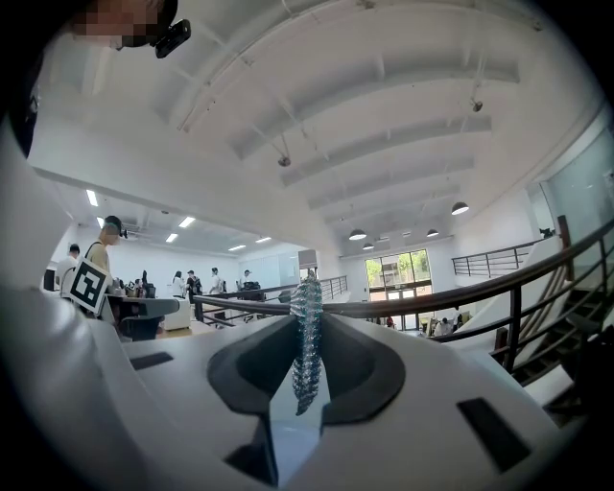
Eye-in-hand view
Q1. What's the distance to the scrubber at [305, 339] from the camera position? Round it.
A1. Maybe 9 cm.

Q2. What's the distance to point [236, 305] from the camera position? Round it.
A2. Maybe 115 cm.

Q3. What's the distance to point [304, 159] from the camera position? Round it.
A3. Maybe 312 cm.

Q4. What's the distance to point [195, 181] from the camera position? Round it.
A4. Maybe 183 cm.

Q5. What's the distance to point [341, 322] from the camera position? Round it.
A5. Maybe 8 cm.

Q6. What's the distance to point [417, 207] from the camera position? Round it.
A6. Maybe 455 cm.

